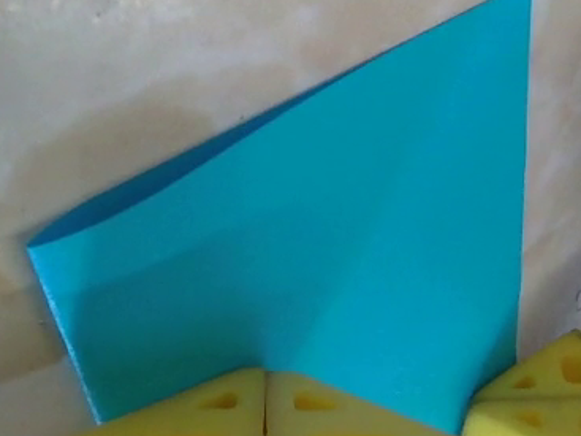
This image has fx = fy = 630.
Operator: What's the camera depth reading for point 298,95?
Robot: 82 mm
Operator: Along the camera's optical axis, how much farther is point 407,389 than point 5,15?
Robot: 75 mm
Operator: Which one is less deep in the scene, point 489,279 or point 163,146?
Robot: Point 163,146
Operator: Let me know whether point 276,398 is farther from the camera than 60 mm.
Robot: Yes
Operator: Find the real distance, not the image one, between point 276,398 and point 425,283.
Robot: 48 mm
Operator: How far apart are point 298,95 and point 489,279 in real space, point to point?
Robot: 76 mm
Operator: From the camera, how far is point 425,283?
Robot: 120 mm
